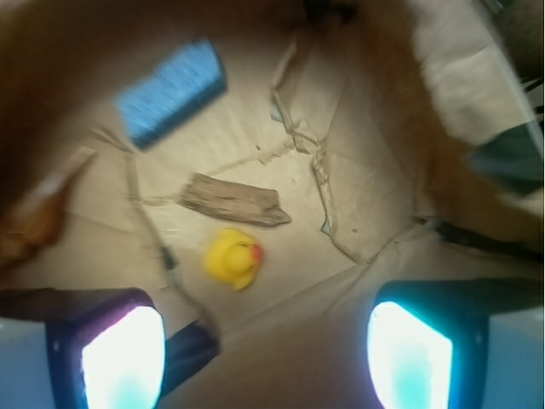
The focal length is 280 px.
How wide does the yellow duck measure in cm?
3.1 centimetres wide.
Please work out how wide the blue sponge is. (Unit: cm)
I'd put it at 3.2 centimetres.
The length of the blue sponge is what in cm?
Somewhere around 6.6 centimetres.
